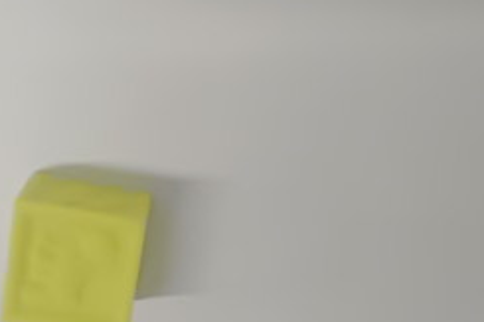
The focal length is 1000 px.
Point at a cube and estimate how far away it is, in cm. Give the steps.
Pixel: (78, 236)
Opposite edges: (13, 246), (139, 268)
Span in the image = sqrt((139 - 13)^2 + (268 - 246)^2) = 128 px
Real span ≈ 5.2 cm
Depth = focal length * real span / span in the image = 1000 * 5.2 / 128 = 40.6 cm
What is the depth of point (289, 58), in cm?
43.9
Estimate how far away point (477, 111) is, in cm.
44.6
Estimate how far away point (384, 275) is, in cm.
46.5
